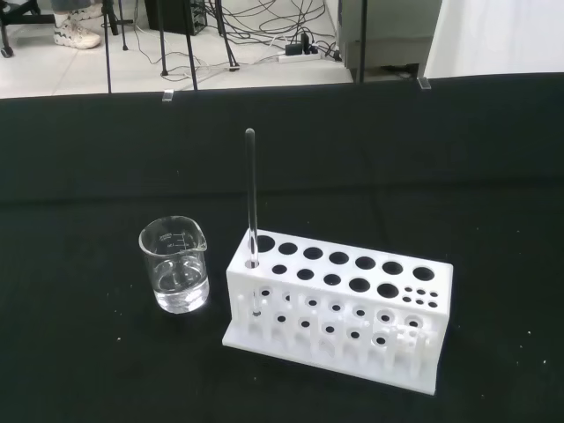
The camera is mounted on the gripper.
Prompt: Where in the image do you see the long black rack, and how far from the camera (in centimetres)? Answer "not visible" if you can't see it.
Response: not visible

Prompt: how far is the spot at pixel 250,99 from the spot at pixel 397,313 in real life
Response: 61.8 cm

Prompt: What depth would a depth sensor at the camera report for the spot at pixel 6,111?
Response: 101.3 cm

Prompt: Which lies at a shorter distance from the camera: the white test tube rack at 338,304 or the spot at pixel 36,87? Answer "not visible" if you can't see it.
Response: the white test tube rack at 338,304

